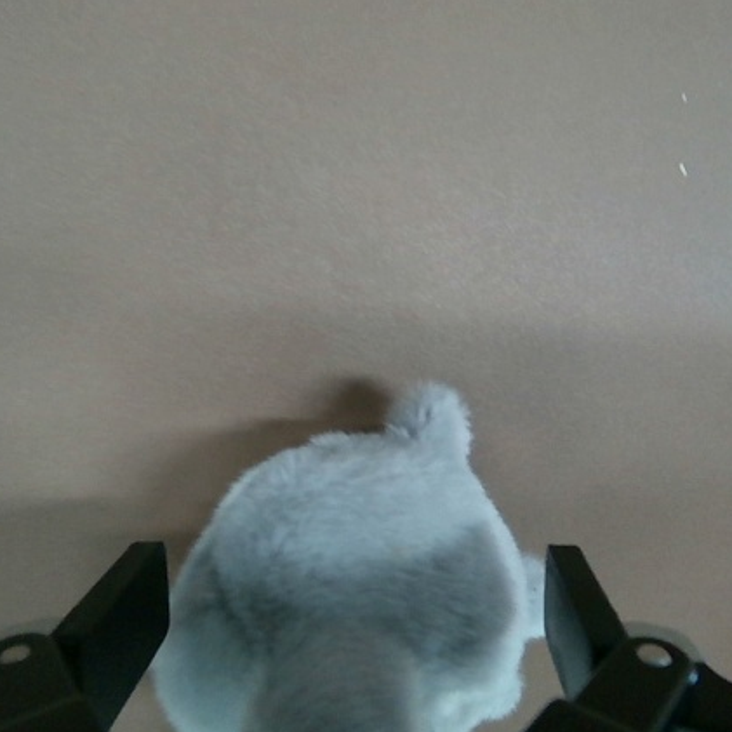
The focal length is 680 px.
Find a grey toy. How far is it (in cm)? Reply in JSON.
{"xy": [350, 515], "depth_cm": 14.9}
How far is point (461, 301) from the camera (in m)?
0.208
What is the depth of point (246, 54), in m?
0.177
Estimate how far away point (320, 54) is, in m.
0.184
